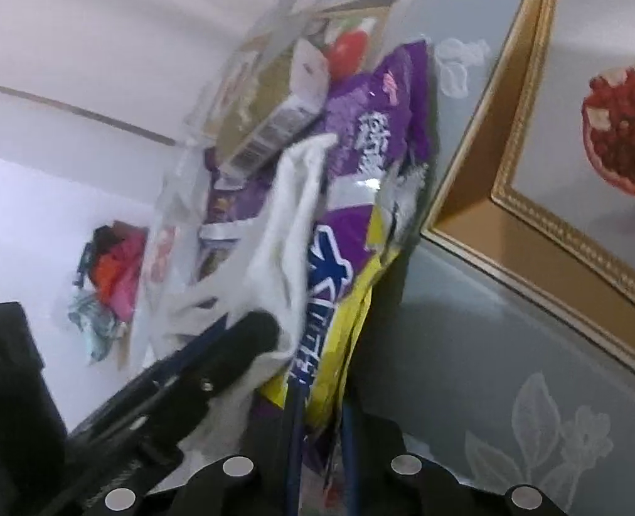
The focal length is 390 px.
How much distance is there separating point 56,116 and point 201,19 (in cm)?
62.6

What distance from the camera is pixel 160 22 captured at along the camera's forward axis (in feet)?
3.101

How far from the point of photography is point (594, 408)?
0.083m

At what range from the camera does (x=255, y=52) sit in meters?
0.413

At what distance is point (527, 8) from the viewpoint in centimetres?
13.1

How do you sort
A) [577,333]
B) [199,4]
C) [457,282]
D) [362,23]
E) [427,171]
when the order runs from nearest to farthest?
1. [577,333]
2. [457,282]
3. [427,171]
4. [362,23]
5. [199,4]

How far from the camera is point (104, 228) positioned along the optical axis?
4.132ft

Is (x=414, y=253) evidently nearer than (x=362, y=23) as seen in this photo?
Yes

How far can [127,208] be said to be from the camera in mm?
1224

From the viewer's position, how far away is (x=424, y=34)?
183 millimetres

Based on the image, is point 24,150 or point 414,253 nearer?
point 414,253

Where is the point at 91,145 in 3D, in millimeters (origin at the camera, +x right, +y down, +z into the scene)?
(-782, -409, 1150)

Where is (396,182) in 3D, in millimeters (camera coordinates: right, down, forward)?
(31, -30, 151)

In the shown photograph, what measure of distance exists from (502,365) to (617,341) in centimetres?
4.0

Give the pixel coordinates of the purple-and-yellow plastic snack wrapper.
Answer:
[345,287]

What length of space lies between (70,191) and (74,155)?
4.86 inches

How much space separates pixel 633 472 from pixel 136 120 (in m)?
1.471

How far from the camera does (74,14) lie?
2.749 ft
